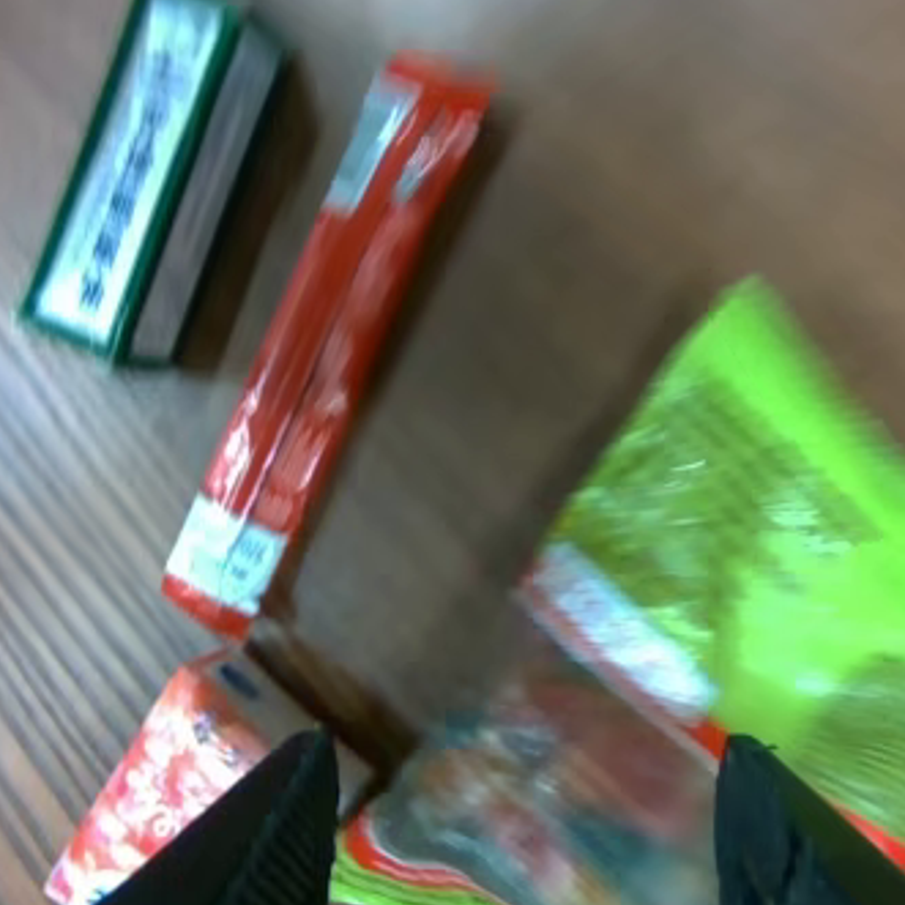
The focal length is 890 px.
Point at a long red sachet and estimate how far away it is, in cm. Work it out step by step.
Pixel: (419, 121)
Edge pixels: (200, 621), (445, 63)
Size in the image = sqrt((445 - 200)**2 + (621 - 63)**2) = 609 px
Physical size ~ 15.6 cm
Distance from the camera = focal length * physical size / size in the image = 890 * 15.6 / 609 = 22.8 cm
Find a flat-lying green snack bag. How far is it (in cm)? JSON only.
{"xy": [772, 578], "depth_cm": 19.0}
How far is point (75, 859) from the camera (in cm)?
21.6
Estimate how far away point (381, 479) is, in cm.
22.8
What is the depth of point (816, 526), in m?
0.188
